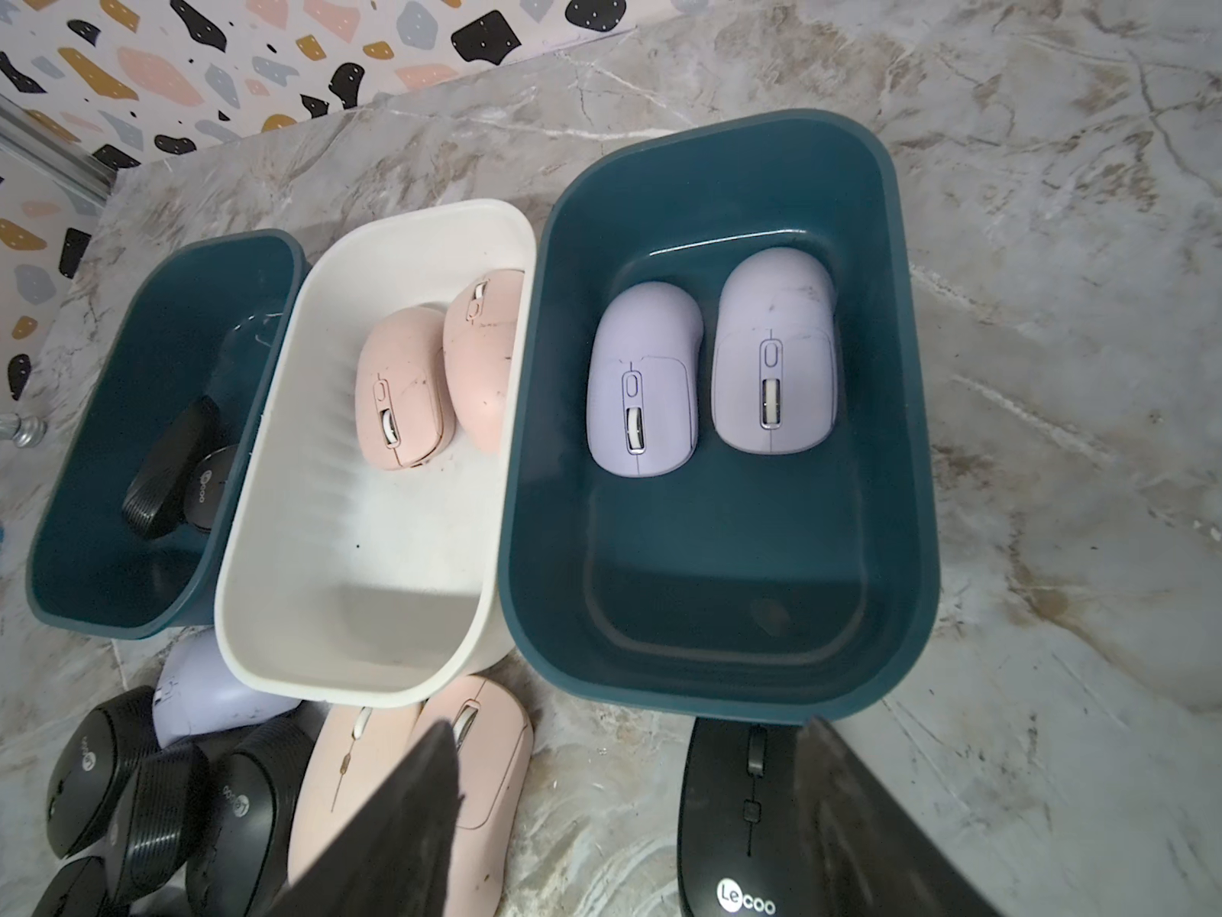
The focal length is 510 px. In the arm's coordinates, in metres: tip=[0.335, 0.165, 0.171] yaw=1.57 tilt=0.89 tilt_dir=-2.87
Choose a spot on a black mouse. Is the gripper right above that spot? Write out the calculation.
Black mouse: at (240, 857)
Spot straight below the gripper: (714, 718)
Offset right in the image: about -0.248 m
Offset up in the image: about -0.069 m
Image right, in the arm's axes = (cos(yaw), sin(yaw)) = (cos(1.57), sin(1.57)) = (0.001, 1.000)
Image up, in the arm's axes = (-sin(yaw), cos(yaw)) = (-1.000, 0.001)
Move = offset right * image right + offset up * image up = -0.248 * (0.001, 1.000) + (-0.069) * (-1.000, 0.001) = (0.069, -0.248) m
Target = tip + move = (0.335, 0.165) + (0.069, -0.248) = (0.404, -0.083) m
Length of the move = sqrt(0.069^2 + (-0.248)^2) = 0.257 m
Lined up (within 0.02 m)? 0.257 >= 0.02, so no
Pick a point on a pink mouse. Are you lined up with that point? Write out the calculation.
Pink mouse: at (480, 332)
Spot straight below the gripper: (714, 718)
Offset right in the image: about -0.125 m
Offset up in the image: about 0.179 m
Image right, in the arm's axes = (cos(yaw), sin(yaw)) = (cos(1.57), sin(1.57)) = (0.001, 1.000)
Image up, in the arm's axes = (-sin(yaw), cos(yaw)) = (-1.000, 0.001)
Move = offset right * image right + offset up * image up = -0.125 * (0.001, 1.000) + 0.179 * (-1.000, 0.001) = (-0.179, -0.125) m
Target = tip + move = (0.335, 0.165) + (-0.179, -0.125) = (0.156, 0.040) m
Length of the move = sqrt((-0.179)^2 + (-0.125)^2) = 0.218 m
Lined up (within 0.02 m)? 0.218 >= 0.02, so no
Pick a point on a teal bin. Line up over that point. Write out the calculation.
Teal bin: at (728, 587)
Spot straight below the gripper: (714, 718)
Offset right in the image: about 0.000 m
Offset up in the image: about 0.048 m
Image right, in the arm's axes = (cos(yaw), sin(yaw)) = (cos(1.57), sin(1.57)) = (0.001, 1.000)
Image up, in the arm's axes = (-sin(yaw), cos(yaw)) = (-1.000, 0.001)
Move = offset right * image right + offset up * image up = 0.000 * (0.001, 1.000) + 0.048 * (-1.000, 0.001) = (-0.048, 0.000) m
Target = tip + move = (0.335, 0.165) + (-0.048, 0.000) = (0.287, 0.165) m
Length of the move = sqrt((-0.048)^2 + 0.000^2) = 0.048 m
Lined up before the move (within 0.02 m)? 0.048 >= 0.02, so no
